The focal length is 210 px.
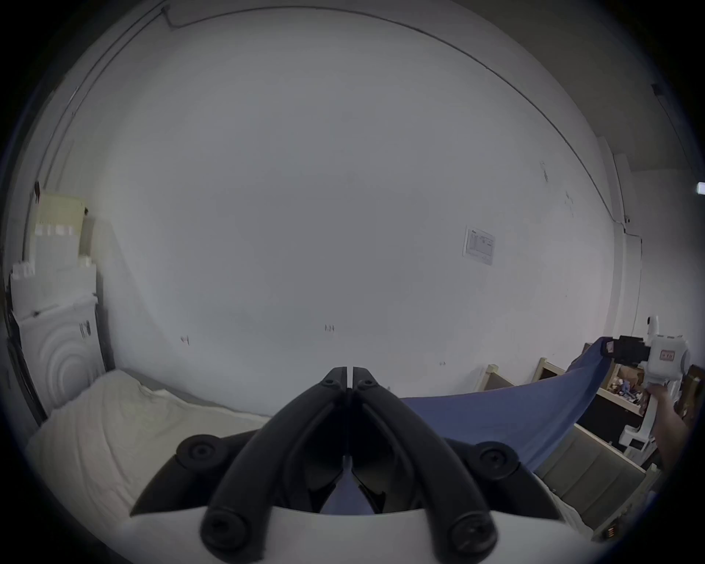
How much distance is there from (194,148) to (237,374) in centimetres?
103.0

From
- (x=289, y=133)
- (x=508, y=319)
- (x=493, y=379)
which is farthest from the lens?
(x=508, y=319)

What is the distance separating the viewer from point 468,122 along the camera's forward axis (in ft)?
2.792

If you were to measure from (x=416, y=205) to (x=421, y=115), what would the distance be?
0.521 metres

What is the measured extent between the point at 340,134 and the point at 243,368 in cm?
108.3

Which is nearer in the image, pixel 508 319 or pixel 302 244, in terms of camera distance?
pixel 302 244

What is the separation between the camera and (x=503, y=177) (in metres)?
0.929

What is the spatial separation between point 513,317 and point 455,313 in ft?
1.673

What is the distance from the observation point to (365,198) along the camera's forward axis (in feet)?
2.609

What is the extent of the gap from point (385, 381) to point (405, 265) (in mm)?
546

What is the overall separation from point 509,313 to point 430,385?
0.657m

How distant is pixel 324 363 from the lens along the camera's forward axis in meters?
0.840

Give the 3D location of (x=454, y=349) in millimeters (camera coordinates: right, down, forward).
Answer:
(531, 350, 969)

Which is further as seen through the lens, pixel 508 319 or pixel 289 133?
pixel 508 319

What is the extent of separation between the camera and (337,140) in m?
0.741

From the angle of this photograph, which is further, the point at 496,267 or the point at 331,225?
the point at 496,267

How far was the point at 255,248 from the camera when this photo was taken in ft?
2.414

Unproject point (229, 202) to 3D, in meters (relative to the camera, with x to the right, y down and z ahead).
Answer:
(-0.488, -0.318, 0.692)

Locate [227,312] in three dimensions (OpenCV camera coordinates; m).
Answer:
(-0.508, 0.121, 0.741)

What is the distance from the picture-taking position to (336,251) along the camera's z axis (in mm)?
797

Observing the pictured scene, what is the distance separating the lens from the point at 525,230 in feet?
3.281

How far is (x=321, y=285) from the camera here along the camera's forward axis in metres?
0.801

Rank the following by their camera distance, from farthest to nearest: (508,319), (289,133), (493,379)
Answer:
(508,319), (493,379), (289,133)
